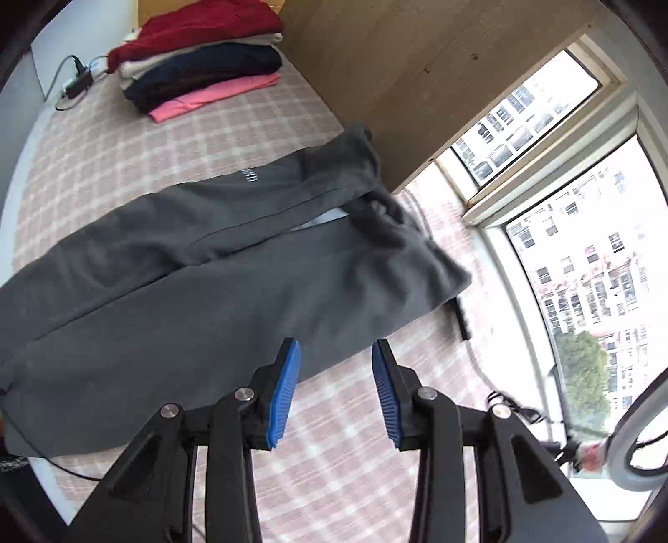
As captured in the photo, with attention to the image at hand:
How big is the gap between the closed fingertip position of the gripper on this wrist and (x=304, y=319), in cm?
13.5

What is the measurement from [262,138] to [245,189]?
12.2 centimetres

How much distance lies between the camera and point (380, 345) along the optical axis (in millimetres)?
108

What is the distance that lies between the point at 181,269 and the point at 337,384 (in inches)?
8.28

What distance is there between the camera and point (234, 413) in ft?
0.211

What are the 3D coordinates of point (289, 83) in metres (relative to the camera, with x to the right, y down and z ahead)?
(-0.087, -0.394, 0.408)

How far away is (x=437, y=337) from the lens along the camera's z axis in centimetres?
31.9

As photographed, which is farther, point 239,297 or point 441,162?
point 441,162

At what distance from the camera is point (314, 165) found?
0.315 metres

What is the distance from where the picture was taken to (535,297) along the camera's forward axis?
14.35 inches

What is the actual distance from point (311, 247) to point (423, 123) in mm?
211

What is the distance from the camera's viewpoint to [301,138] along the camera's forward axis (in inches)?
14.27

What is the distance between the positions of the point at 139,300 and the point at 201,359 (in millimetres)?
96

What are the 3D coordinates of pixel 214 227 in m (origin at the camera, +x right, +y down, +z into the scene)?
(-0.131, -0.055, 0.260)

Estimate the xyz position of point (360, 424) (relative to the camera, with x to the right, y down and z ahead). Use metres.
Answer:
(0.031, 0.167, 0.258)

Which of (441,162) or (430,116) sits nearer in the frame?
(430,116)

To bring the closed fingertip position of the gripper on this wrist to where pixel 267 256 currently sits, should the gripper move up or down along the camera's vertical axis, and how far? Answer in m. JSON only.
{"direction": "up", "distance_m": 0.059}

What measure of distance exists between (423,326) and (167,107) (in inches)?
20.67

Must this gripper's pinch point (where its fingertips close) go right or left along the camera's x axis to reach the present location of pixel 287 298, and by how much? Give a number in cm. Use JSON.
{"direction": "left", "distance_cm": 4.8}

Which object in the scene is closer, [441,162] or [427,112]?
[427,112]

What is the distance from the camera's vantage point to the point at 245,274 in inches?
10.17

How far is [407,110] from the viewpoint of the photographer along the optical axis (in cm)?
27.3

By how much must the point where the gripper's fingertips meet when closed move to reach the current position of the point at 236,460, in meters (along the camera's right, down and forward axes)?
(-0.025, 0.008, -0.082)

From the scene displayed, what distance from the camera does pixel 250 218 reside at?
0.276 m

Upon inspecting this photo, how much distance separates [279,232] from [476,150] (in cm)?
36.9
